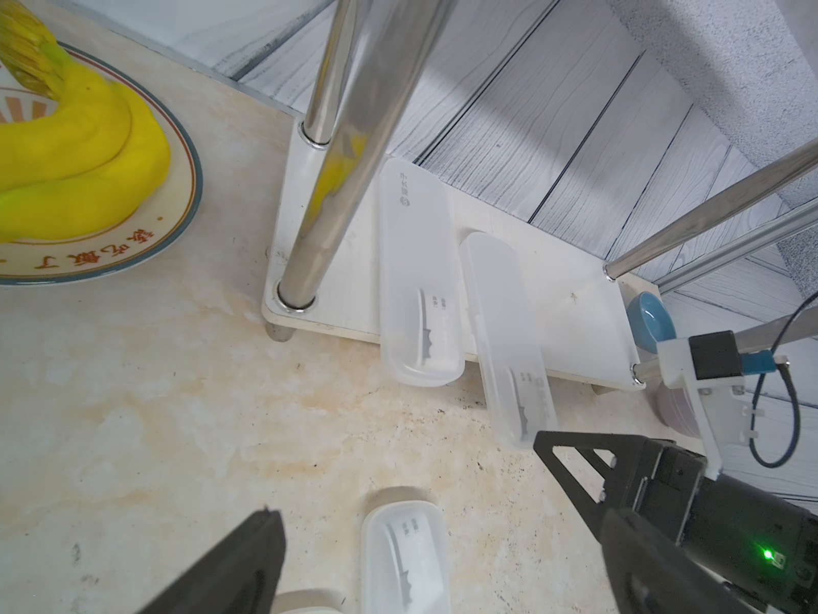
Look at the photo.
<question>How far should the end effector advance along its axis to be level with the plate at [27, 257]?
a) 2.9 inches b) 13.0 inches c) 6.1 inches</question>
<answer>c</answer>
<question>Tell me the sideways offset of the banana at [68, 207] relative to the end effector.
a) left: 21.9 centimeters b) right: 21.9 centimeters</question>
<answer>a</answer>
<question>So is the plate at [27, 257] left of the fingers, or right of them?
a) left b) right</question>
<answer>a</answer>
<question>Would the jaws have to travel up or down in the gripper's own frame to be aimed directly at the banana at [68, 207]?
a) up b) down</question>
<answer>a</answer>
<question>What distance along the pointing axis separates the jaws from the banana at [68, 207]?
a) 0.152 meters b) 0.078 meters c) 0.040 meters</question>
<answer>a</answer>
